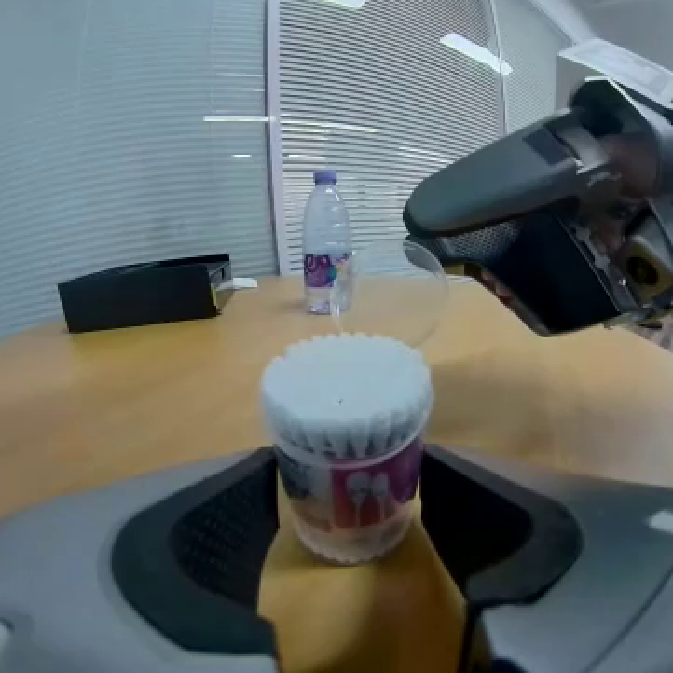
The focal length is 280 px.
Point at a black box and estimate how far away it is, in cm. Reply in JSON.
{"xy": [157, 291], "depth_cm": 36.5}
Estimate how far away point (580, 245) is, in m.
0.132
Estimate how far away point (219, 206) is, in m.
0.707
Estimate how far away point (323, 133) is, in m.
0.781
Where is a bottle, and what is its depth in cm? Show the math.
Location: (327, 219)
Edge pixels: (302, 242), (351, 242)
Apparent span = 351 - 302 = 49 px
Physical span ≈ 6.6 cm
Depth = focal length × physical span / apparent span = 280 × 6.6 / 49 = 37.7 cm
